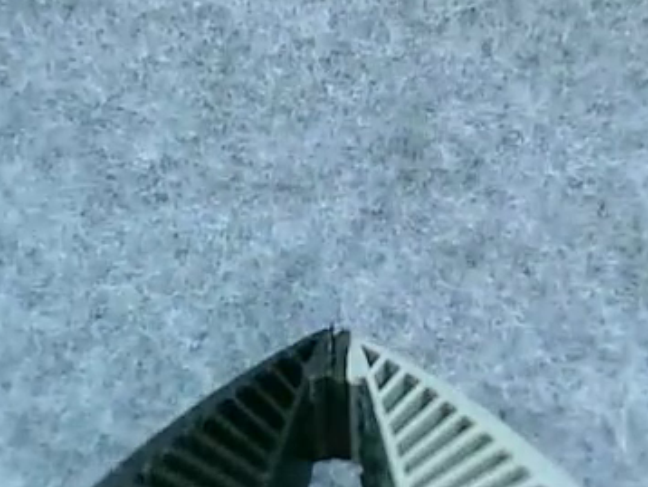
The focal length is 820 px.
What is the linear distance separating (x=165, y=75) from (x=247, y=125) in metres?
0.017

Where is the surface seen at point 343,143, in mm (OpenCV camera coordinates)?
(3, -17, 138)

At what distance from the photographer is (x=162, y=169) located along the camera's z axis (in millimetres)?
141

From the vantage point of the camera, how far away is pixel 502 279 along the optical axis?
0.135 m

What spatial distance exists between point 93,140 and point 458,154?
6.2 centimetres

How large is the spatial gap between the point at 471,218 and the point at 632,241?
2.7 centimetres

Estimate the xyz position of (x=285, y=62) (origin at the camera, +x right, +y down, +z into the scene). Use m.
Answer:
(-0.007, -0.031, 0.139)

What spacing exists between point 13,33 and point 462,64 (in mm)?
77

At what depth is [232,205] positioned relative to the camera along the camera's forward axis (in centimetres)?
14.0

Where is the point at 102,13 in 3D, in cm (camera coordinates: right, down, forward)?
(-3.8, -4.0, 14.3)

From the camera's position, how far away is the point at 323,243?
0.453 feet

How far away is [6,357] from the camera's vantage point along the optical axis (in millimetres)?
141

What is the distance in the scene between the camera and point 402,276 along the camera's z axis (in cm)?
13.6

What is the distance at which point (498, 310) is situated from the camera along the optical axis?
0.134 meters

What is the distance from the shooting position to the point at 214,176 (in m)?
0.140

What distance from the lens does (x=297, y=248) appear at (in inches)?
5.45
